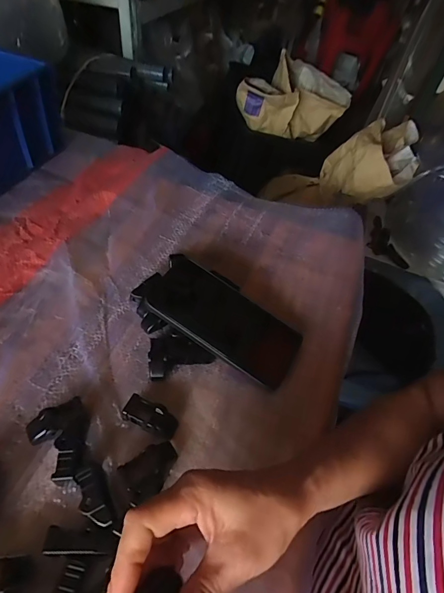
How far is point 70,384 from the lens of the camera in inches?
14.20

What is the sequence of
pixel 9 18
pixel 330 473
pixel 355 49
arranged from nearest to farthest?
pixel 330 473
pixel 9 18
pixel 355 49

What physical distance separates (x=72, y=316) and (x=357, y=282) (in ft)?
1.161

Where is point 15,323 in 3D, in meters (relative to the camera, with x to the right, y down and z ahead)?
(-0.221, 0.029, 0.396)

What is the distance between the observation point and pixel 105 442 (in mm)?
330

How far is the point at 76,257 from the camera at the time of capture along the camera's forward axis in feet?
1.492

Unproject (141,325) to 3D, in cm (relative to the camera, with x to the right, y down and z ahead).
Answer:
(-9.0, 3.2, 41.1)

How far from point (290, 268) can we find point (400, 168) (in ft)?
1.897

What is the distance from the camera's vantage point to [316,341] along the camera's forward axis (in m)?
0.413

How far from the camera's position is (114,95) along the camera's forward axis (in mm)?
728

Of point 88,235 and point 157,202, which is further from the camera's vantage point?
point 157,202

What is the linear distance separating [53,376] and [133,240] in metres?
0.204

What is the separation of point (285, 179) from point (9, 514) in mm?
954

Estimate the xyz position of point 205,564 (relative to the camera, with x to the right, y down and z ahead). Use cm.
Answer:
(-1.0, 15.4, 21.3)

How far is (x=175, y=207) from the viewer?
1.787ft

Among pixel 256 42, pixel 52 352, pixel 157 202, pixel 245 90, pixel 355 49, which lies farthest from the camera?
pixel 355 49

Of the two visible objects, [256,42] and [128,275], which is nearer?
[128,275]

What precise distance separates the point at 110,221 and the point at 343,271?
327mm

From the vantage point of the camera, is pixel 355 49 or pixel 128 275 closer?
pixel 128 275

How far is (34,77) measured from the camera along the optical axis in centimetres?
49.9

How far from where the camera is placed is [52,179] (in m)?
0.562

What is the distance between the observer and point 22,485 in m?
0.304

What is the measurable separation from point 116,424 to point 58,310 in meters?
0.152
